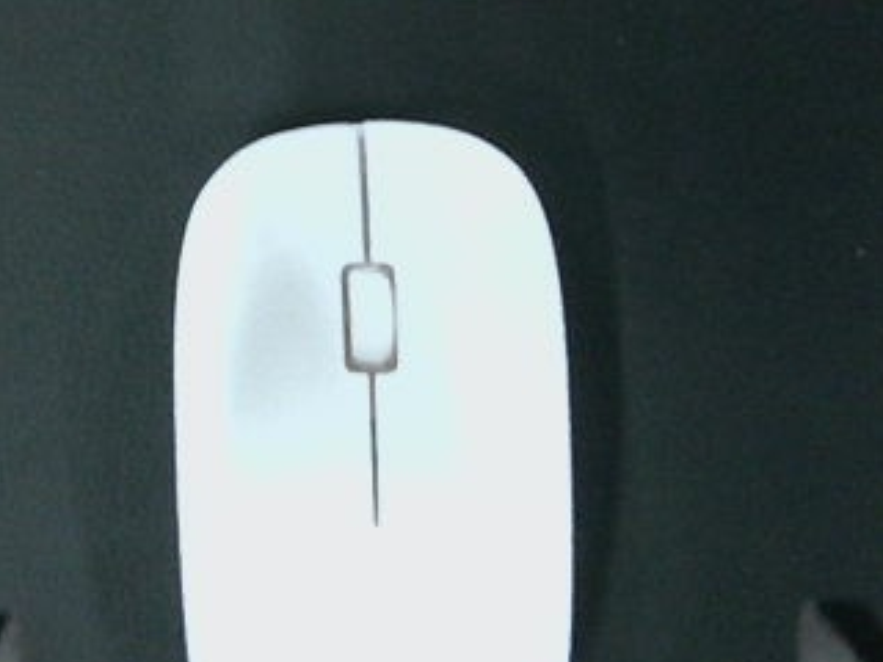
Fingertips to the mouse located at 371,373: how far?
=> Roughly 4.2cm.
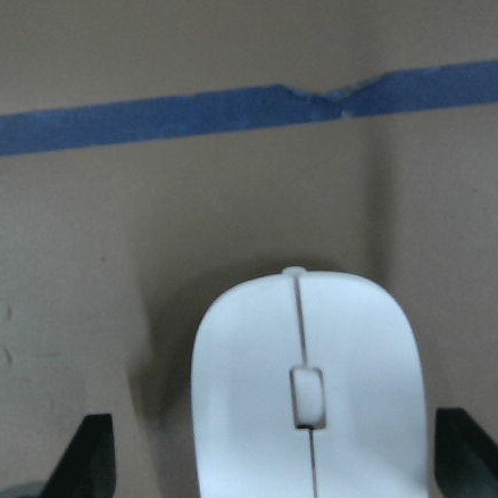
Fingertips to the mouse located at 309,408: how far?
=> Roughly 3.7cm.
